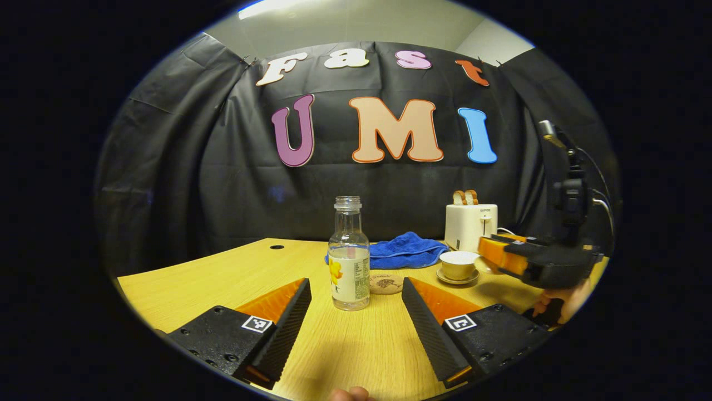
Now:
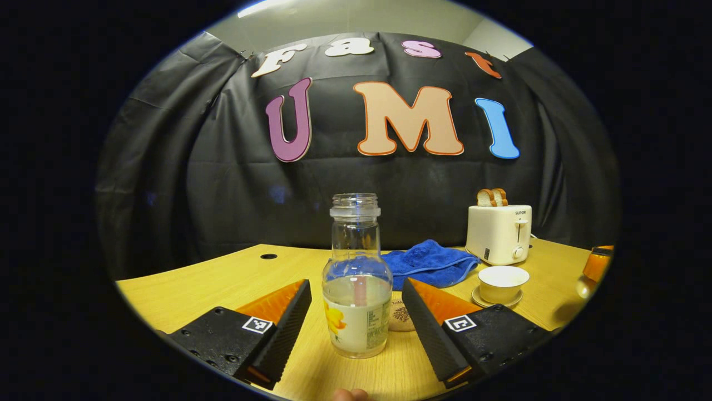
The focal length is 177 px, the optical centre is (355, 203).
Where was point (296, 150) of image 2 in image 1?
[300, 157]
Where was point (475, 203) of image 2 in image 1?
[451, 202]
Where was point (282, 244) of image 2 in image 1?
[286, 238]
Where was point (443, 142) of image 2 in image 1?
[425, 151]
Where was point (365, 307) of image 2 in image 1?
[352, 260]
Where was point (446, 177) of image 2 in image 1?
[427, 180]
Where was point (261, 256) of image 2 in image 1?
[270, 247]
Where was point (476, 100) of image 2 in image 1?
[459, 110]
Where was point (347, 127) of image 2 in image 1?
[344, 137]
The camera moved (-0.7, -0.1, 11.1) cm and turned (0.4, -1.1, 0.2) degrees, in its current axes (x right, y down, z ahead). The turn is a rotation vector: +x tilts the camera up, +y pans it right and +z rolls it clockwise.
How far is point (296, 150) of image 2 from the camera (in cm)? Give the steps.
Match in image 1: (300, 157)
Lens distortion: too large to triangulate
Depth: about 53.4 cm
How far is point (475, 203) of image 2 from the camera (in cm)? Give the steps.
Match in image 1: (451, 202)
Lens distortion: too large to triangulate
Depth: about 48.4 cm
